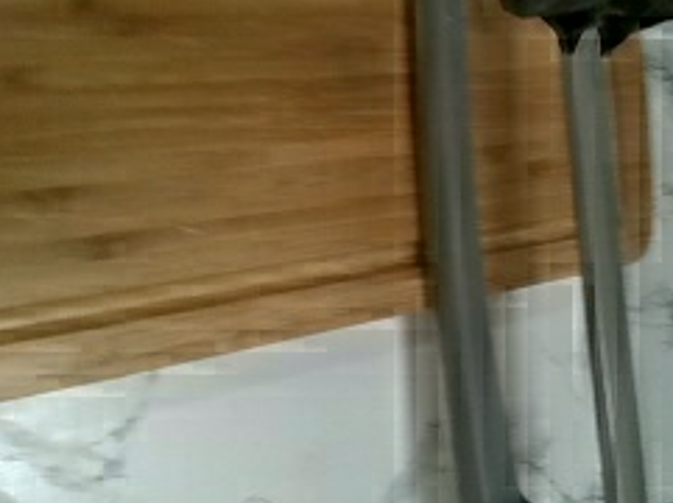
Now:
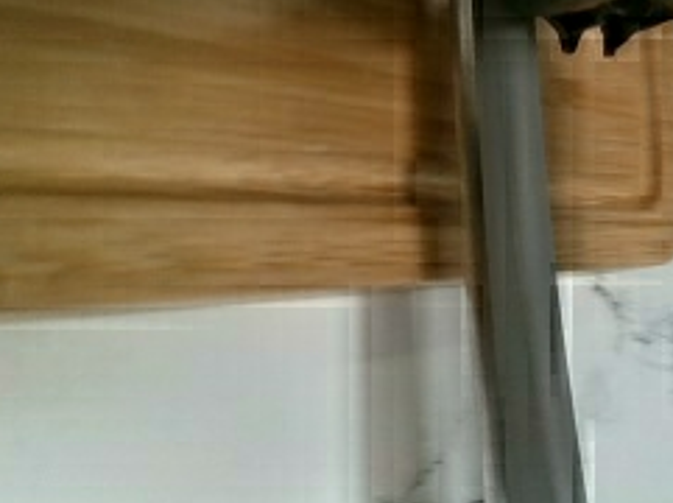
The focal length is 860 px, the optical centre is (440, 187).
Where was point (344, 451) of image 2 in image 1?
[404, 399]
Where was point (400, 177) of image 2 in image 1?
[415, 251]
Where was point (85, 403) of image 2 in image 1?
[262, 385]
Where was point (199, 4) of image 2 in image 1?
[290, 187]
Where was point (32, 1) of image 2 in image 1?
[211, 212]
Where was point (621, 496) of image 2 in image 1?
hidden
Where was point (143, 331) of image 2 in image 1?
[286, 347]
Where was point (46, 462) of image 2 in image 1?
[247, 414]
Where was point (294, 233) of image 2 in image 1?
[352, 295]
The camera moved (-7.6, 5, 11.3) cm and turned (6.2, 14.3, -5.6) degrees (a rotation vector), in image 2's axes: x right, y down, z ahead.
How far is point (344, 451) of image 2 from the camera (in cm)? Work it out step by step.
Same point in image 1: (404, 399)
Lens distortion: small
Without the rotation = (404, 399) rotated by (-6.2, -14.3, 5.6) degrees = (149, 498)
Disparity in x = 149 - 344 = -195 px
Pixels from centre = 149 - 440 = -291 px
Depth = (focal length * move right - pixels from centre * move ahead) / disparity = (860 * (-7.6) - (-291) * 11.3) / (-195) = (-6536 - (-3288.3)) / (-195) = -3247.7 / (-195) = 16.7 cm
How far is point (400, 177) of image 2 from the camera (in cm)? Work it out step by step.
Same point in image 1: (415, 251)
Lens distortion: small
Without the rotation = (415, 251) rotated by (-6.2, -14.3, 5.6) degrees = (181, 337)
Disparity in x = 181 - 400 = -219 px
Pixels from centre = 181 - 440 = -259 px
Depth = (focal length * move right - pixels from centre * move ahead) / disparity = (860 * (-7.6) - (-259) * 11.3) / (-219) = (-6536 - (-2926.7)) / (-219) = -3609.3 / (-219) = 16.5 cm
